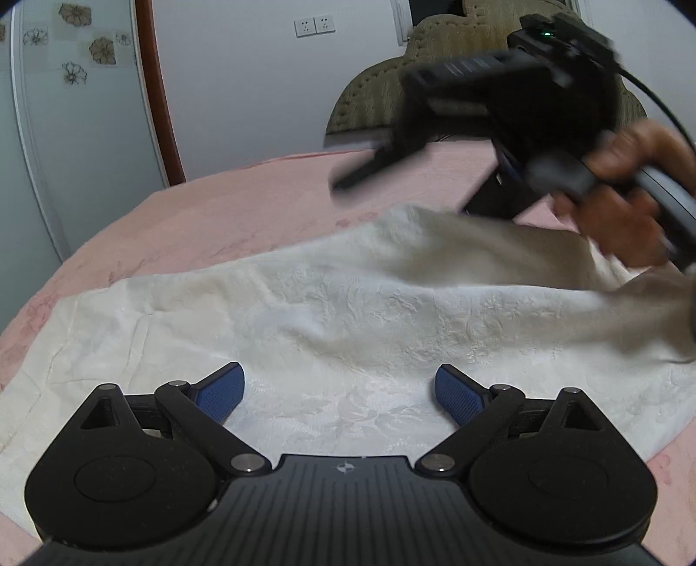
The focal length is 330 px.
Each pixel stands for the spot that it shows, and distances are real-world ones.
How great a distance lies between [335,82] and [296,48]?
0.242m

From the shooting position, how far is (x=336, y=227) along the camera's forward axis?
1.098 feet

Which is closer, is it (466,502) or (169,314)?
(466,502)

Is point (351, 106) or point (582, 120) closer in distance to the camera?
point (582, 120)

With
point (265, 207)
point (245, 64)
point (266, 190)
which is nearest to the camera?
point (265, 207)

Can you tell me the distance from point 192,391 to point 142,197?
4.344 feet

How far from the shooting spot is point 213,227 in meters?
0.360

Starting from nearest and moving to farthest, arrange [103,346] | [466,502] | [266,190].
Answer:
1. [466,502]
2. [103,346]
3. [266,190]

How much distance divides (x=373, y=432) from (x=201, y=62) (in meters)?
1.596

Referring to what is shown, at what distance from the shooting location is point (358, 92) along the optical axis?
119.9cm

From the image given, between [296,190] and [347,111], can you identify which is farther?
[347,111]

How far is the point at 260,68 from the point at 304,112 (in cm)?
30.3

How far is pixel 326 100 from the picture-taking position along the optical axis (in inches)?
48.52

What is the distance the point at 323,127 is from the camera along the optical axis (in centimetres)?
130.0

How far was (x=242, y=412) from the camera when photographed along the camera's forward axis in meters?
0.128

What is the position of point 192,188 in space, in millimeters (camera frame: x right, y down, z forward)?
(-311, -203, 565)

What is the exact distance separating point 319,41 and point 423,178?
3.734ft

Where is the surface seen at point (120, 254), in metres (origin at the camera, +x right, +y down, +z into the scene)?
(-0.282, -0.044, 0.323)

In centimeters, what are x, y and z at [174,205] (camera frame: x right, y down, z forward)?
(-29.6, -14.4, 47.6)

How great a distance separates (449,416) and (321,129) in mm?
1421

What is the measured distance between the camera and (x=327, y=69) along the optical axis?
115.6 cm

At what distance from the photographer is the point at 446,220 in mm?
187

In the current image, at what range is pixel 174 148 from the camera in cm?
124.2
